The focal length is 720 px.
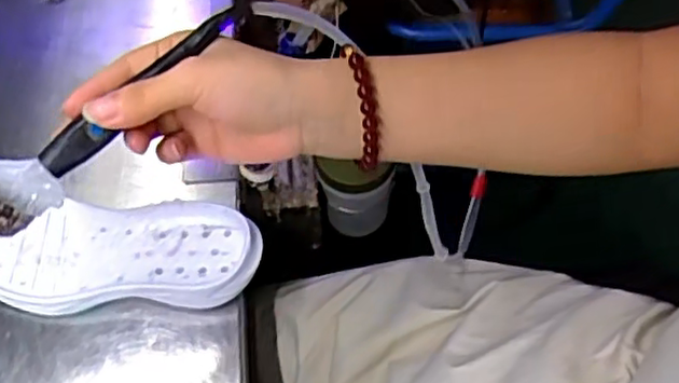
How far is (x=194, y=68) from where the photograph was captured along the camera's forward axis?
330mm

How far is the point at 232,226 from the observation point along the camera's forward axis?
54.1cm

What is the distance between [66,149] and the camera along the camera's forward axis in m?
0.342

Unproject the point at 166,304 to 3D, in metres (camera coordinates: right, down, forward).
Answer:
(-0.128, 0.083, 0.529)

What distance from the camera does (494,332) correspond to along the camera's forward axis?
46.7 centimetres

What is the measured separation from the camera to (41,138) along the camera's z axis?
616 millimetres

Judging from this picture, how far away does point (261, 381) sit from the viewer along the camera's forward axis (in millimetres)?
614

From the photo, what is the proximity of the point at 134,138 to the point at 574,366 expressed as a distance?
0.261 meters

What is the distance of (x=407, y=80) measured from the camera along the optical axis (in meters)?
0.361

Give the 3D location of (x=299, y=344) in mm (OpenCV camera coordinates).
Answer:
(-32, 120, 571)

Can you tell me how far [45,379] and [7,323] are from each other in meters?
0.052

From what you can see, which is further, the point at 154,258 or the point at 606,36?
the point at 154,258

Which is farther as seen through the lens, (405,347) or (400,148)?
(405,347)

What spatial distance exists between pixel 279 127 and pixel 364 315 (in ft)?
0.790

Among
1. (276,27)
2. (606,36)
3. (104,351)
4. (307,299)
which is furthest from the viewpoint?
(276,27)

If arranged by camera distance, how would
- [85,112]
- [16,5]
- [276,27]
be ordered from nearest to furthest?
[85,112] → [16,5] → [276,27]

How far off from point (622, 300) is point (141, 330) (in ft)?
1.078

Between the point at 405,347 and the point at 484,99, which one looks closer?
the point at 484,99

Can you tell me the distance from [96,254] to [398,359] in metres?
0.241

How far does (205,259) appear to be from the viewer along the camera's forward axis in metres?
0.537

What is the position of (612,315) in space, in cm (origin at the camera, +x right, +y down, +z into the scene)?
(15.6, 7.0, 41.9)

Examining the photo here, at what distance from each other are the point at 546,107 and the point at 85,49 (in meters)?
0.441

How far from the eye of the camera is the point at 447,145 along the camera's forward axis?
375 mm
